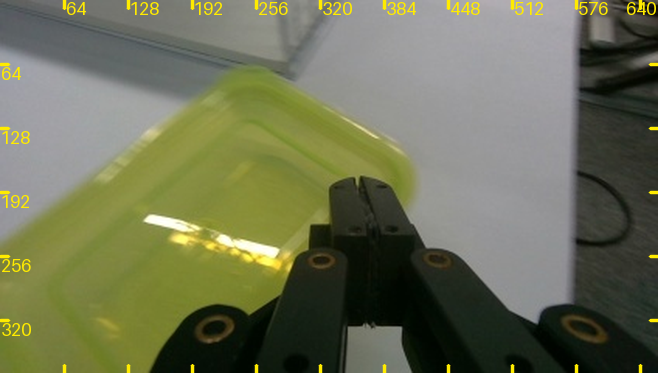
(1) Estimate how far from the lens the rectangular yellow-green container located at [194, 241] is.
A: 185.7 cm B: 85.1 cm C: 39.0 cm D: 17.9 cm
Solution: D
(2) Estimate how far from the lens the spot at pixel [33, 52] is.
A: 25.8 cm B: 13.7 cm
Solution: A
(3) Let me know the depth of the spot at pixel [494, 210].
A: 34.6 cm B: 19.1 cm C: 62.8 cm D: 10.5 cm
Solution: B
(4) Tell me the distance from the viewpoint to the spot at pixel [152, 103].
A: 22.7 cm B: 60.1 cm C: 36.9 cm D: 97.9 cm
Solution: A
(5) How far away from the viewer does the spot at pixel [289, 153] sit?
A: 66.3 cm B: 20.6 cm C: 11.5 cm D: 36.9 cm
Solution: B
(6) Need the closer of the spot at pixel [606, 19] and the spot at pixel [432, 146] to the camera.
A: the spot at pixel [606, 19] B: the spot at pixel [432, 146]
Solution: B
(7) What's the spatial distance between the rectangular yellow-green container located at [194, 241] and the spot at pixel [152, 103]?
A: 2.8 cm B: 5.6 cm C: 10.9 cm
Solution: C
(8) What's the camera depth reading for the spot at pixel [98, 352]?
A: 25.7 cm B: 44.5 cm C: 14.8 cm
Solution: C
